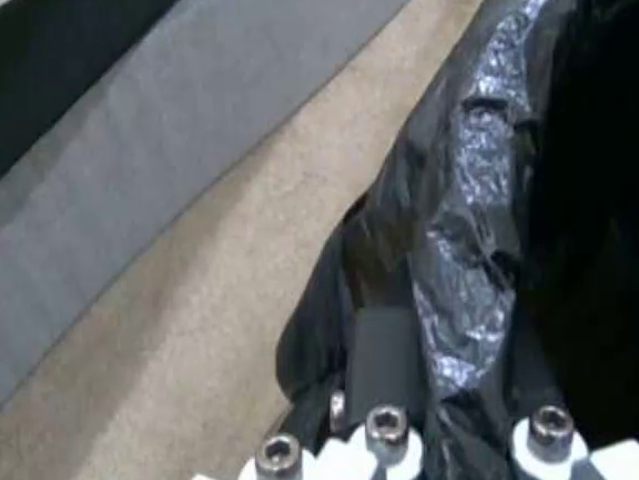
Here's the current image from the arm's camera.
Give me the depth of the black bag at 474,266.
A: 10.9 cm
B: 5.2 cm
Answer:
A
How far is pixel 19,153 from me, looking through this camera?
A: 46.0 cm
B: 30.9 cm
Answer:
A
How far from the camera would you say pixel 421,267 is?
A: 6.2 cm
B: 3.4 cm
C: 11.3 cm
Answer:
C
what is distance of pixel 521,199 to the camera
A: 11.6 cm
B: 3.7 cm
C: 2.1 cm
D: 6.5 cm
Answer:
A
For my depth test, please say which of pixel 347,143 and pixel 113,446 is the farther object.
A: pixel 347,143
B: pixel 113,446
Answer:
A
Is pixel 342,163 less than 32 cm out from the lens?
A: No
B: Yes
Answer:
A
